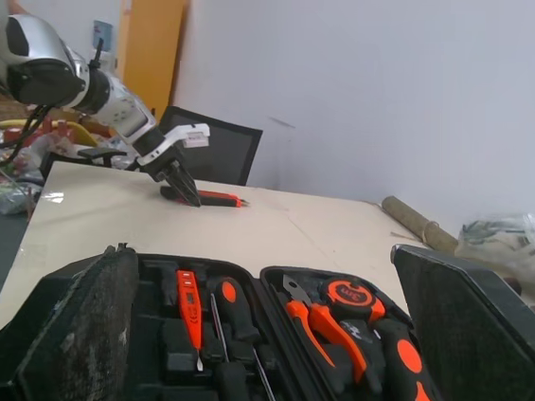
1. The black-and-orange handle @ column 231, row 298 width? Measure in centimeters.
2.5 centimeters, roughly.
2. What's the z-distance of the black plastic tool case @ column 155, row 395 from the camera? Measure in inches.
9.1 inches from the camera.
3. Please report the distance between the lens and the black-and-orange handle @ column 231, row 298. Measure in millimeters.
Roughly 331 millimeters from the viewpoint.
